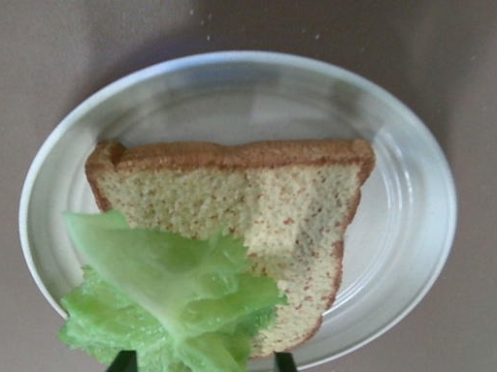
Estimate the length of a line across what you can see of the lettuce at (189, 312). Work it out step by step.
True size ≈ 9.2 cm
Opposite edges: (76, 288), (261, 328)
Size in pixels = √((261 - 76)² + (328 - 288)²) = 189 px
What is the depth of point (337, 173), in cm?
15.7
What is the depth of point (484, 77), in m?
0.151
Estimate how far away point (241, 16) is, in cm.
13.6
